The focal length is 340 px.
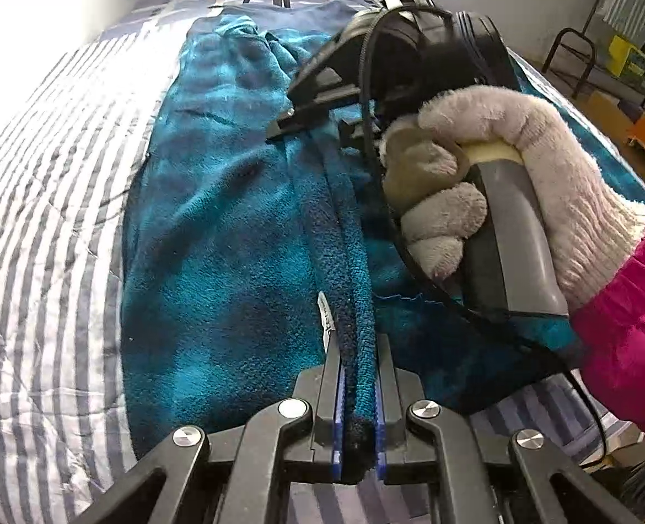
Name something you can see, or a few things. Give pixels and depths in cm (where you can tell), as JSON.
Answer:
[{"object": "big striped bed", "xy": [24, 217]}, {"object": "blue checked garment", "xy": [222, 250], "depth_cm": 17.5}]

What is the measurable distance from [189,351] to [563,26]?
2.41 metres

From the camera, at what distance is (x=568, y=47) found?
50.39 inches

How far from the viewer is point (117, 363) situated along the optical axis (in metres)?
0.17

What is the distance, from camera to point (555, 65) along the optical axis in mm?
1486

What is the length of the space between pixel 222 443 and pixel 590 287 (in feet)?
0.49

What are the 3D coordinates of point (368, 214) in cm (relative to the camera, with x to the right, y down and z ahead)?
(2.7, -2.8, 19.4)

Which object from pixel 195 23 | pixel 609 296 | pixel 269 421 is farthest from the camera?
pixel 195 23

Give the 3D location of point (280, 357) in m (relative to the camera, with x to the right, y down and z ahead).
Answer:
(-0.019, 0.041, 0.142)

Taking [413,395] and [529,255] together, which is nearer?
[413,395]

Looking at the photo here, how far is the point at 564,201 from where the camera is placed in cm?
10.8

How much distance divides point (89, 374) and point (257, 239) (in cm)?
13.8

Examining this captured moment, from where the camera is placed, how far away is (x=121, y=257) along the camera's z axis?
0.21 m

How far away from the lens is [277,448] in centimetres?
6.5

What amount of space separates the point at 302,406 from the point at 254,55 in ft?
1.16

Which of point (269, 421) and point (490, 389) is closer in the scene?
point (269, 421)

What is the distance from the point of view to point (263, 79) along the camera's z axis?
0.30m

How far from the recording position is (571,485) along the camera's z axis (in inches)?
1.69
